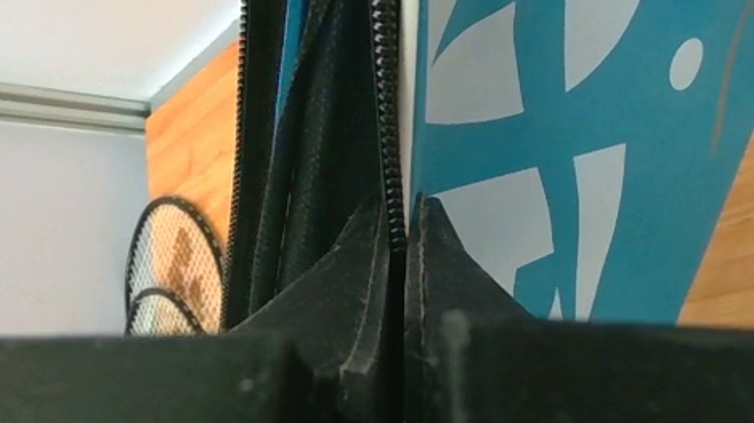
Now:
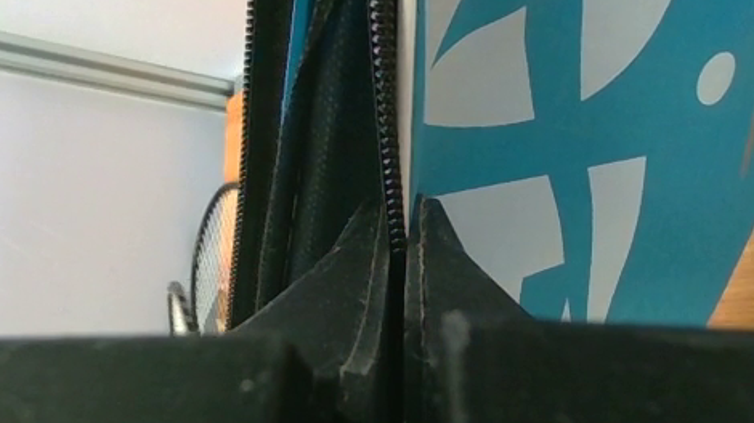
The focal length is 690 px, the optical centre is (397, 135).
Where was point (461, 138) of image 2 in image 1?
moved
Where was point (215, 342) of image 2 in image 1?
on the gripper
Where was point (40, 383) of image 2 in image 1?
on the gripper
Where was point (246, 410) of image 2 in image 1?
on the gripper
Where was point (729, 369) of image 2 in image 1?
on the gripper
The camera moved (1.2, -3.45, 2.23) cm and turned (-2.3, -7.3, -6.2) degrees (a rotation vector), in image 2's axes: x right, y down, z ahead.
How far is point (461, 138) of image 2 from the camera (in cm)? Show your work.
Same point in image 1: it moved, so can't triangulate
Estimated depth ~ 14.3 cm
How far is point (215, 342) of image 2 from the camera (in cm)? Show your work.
Same point in image 1: it moves with the camera, so can't triangulate
Estimated depth ~ 3.5 cm
